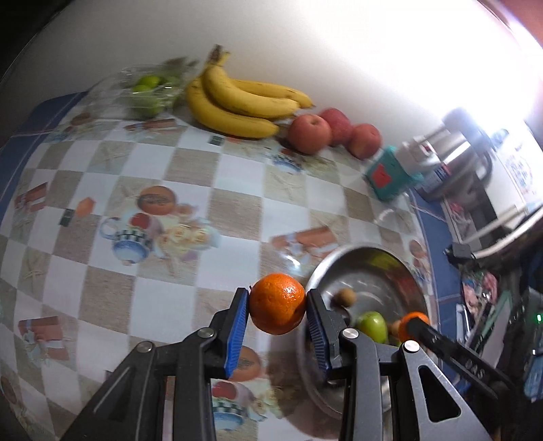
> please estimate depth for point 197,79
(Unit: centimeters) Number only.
24.9
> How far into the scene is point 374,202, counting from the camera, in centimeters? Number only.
35.5
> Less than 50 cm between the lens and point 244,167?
Yes
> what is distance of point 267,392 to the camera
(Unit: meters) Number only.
0.173
